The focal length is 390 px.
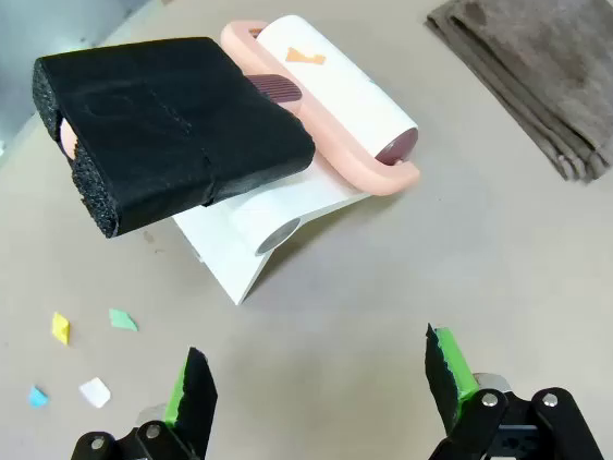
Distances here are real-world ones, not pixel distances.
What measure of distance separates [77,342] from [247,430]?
143mm

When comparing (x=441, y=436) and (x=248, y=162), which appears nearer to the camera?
(x=248, y=162)

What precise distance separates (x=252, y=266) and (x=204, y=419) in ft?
0.320

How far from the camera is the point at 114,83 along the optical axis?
119 millimetres

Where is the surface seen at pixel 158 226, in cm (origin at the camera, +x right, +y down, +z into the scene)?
(-10.1, -0.3, 25.5)

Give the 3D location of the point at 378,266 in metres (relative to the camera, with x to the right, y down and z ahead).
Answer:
(0.043, 0.022, 0.233)

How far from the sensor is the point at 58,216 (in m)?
0.270

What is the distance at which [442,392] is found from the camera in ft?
0.372

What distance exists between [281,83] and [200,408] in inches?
5.69

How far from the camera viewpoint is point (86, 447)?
0.267 ft

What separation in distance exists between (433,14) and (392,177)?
0.154 m

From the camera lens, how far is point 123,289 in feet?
0.830

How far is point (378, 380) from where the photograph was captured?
0.730ft

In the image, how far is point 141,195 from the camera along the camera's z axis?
0.337ft

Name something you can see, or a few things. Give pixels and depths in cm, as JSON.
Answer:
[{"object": "lint roller", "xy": [333, 89], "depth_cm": 19.1}]

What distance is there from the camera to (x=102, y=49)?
0.412 ft

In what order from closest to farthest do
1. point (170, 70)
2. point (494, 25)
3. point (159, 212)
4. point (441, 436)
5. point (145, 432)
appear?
1. point (145, 432)
2. point (159, 212)
3. point (170, 70)
4. point (441, 436)
5. point (494, 25)
